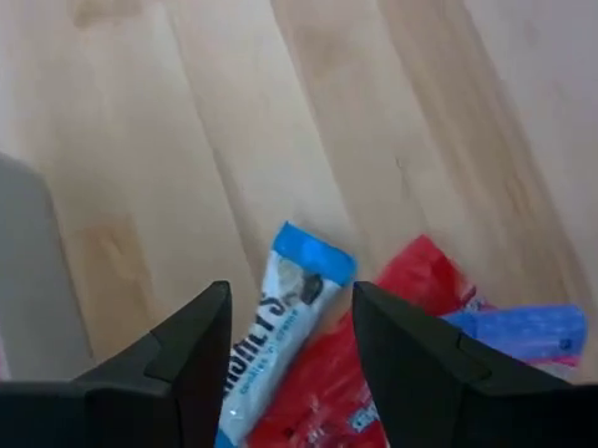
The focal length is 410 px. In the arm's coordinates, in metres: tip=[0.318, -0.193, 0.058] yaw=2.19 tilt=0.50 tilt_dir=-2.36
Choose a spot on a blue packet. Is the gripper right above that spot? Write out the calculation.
Blue packet: pixel (513, 330)
Spot straight below the gripper: (293, 294)
Offset right in the picture ≈ 0.075 m
Offset up in the picture ≈ -0.012 m
Picture right, in the arm's axes = (cos(yaw), sin(yaw)) = (cos(2.19), sin(2.19)) = (-0.580, 0.814)
Picture up, in the arm's axes = (-sin(yaw), cos(yaw)) = (-0.814, -0.580)
Move = offset right × picture right + offset up × picture up = 0.075 × (-0.580, 0.814) + (-0.012) × (-0.814, -0.580) = (-0.034, 0.068) m
New position = tip + move = (0.318, -0.193) + (-0.034, 0.068) = (0.284, -0.125) m
Distance to move = √((-0.034)² + 0.068²) = 0.076 m
Lined up (within 0.02 m)? 0.076 ≥ 0.02, so no
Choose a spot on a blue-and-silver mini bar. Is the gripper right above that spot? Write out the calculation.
Blue-and-silver mini bar: pixel (283, 310)
Spot straight below the gripper: (293, 294)
Offset right in the picture ≈ -0.004 m
Offset up in the picture ≈ -0.006 m
Picture right, in the arm's axes = (cos(yaw), sin(yaw)) = (cos(2.19), sin(2.19)) = (-0.580, 0.814)
Picture up, in the arm's axes = (-sin(yaw), cos(yaw)) = (-0.814, -0.580)
Move = offset right × picture right + offset up × picture up = -0.004 × (-0.580, 0.814) + (-0.006) × (-0.814, -0.580) = (0.007, 0.000) m
New position = tip + move = (0.318, -0.193) + (0.007, 0.000) = (0.325, -0.193) m
Distance to move = √(0.007² + 0.000²) = 0.007 m
Lined up (within 0.02 m)? 0.007 < 0.02, so yes
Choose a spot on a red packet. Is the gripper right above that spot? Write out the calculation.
Red packet: pixel (416, 285)
Spot straight below the gripper: (293, 294)
Offset right in the picture ≈ 0.049 m
Offset up in the picture ≈ 0.003 m
Picture right, in the arm's axes = (cos(yaw), sin(yaw)) = (cos(2.19), sin(2.19)) = (-0.580, 0.814)
Picture up, in the arm's axes = (-sin(yaw), cos(yaw)) = (-0.814, -0.580)
Move = offset right × picture right + offset up × picture up = 0.049 × (-0.580, 0.814) + 0.003 × (-0.814, -0.580) = (-0.031, 0.038) m
New position = tip + move = (0.318, -0.193) + (-0.031, 0.038) = (0.287, -0.155) m
Distance to move = √((-0.031)² + 0.038²) = 0.049 m
Lined up (within 0.02 m)? 0.049 ≥ 0.02, so no
